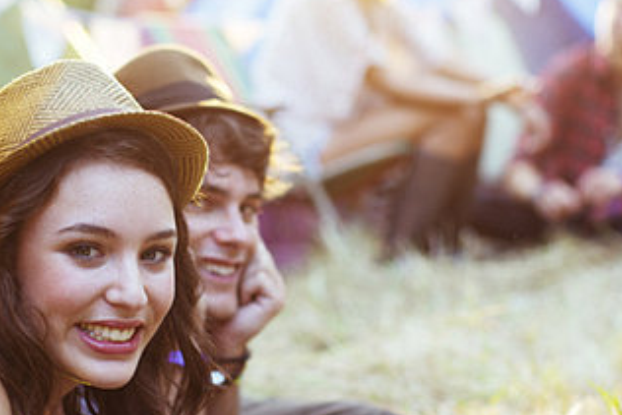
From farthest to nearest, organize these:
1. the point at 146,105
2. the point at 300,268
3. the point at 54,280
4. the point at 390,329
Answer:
the point at 300,268, the point at 390,329, the point at 146,105, the point at 54,280

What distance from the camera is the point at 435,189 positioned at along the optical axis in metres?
4.63

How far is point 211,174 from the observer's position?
6.25ft

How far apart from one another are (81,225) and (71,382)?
10.3 inches

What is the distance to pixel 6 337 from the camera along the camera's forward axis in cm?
129

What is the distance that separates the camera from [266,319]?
204cm

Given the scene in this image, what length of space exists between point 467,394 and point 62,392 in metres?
1.54

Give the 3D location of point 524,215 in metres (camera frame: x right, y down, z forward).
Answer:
(1.07, 0.04, 4.90)

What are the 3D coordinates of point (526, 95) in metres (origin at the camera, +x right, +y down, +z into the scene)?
(1.00, -0.52, 4.58)

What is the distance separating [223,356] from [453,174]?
2.80 metres

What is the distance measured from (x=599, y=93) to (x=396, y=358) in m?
2.32

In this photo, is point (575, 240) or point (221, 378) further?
point (575, 240)

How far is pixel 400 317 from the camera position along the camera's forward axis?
3.60 meters

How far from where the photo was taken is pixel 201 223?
1.93m

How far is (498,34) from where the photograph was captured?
5.80 m

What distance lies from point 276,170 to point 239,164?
0.27m

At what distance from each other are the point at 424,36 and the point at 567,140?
952 mm

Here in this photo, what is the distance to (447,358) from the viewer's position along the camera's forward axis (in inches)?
118

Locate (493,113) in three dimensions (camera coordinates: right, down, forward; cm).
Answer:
(102, -53, 552)

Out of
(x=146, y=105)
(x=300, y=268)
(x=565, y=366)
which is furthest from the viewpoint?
(x=300, y=268)

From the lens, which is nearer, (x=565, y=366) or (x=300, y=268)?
(x=565, y=366)

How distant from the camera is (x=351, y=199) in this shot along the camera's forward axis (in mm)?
5023

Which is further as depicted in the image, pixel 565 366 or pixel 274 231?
pixel 274 231
